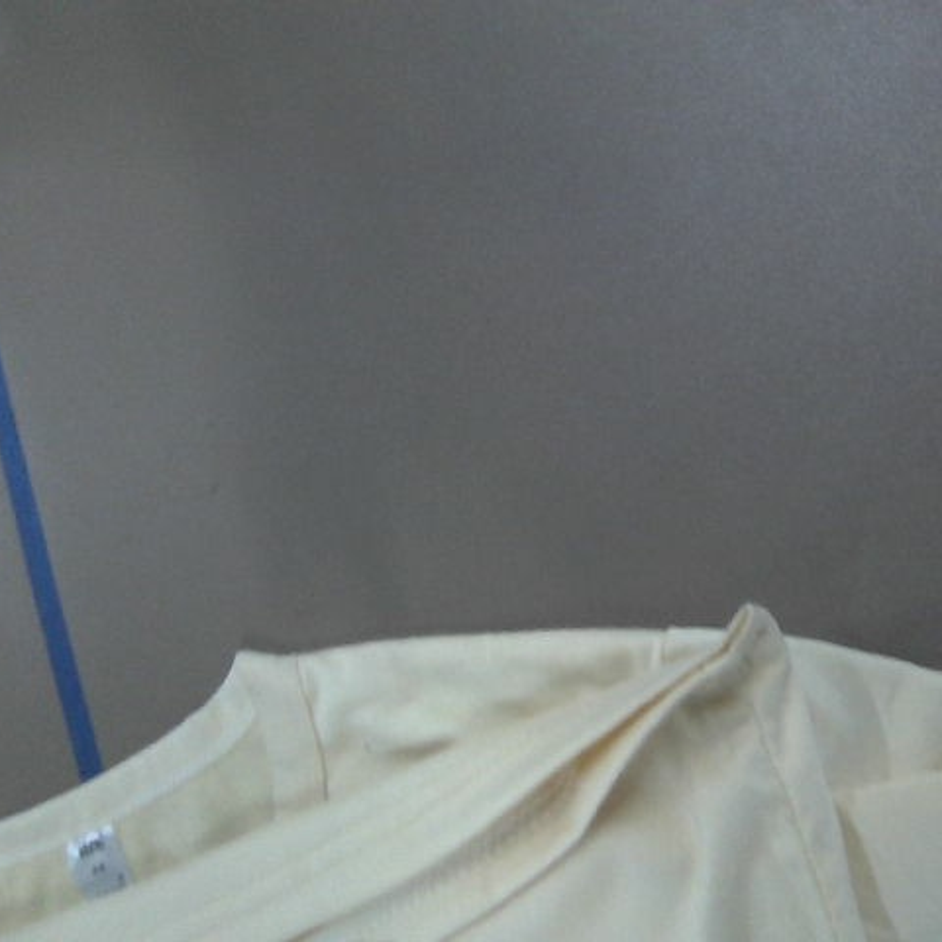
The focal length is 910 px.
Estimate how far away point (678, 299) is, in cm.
25.1
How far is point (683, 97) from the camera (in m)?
0.257
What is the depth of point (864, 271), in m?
0.238
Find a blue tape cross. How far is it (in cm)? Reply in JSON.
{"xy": [44, 589], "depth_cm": 30.7}
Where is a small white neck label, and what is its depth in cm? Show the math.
Pixel: (97, 862)
Opposite edges: (87, 832), (107, 893)
Apparent size = √((107 - 87)² + (893 - 832)²) = 64 px
Actual size ≈ 2.0 cm
Distance = focal length × actual size / apparent size = 910 × 2.0 / 64 = 28.4 cm
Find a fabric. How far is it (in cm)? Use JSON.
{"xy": [568, 784], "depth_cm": 24.5}
